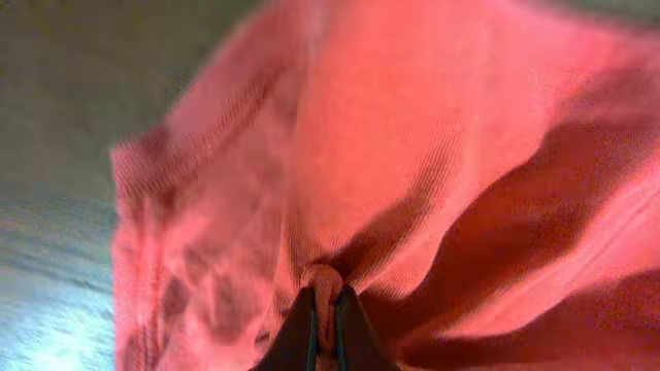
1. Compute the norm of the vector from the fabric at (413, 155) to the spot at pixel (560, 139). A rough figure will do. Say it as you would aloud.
sixty-two millimetres
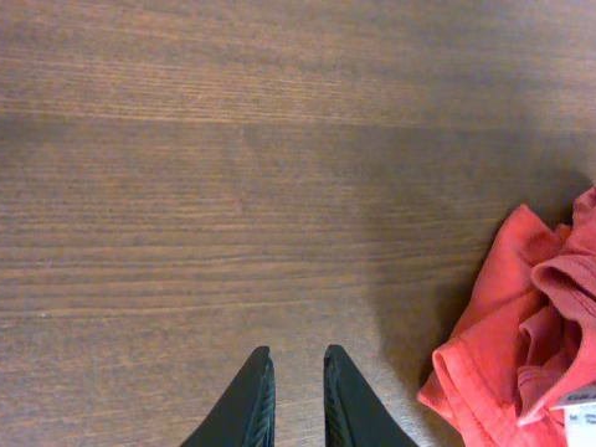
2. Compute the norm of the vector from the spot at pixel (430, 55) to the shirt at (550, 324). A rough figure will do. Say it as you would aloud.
one hundred eighty-nine millimetres
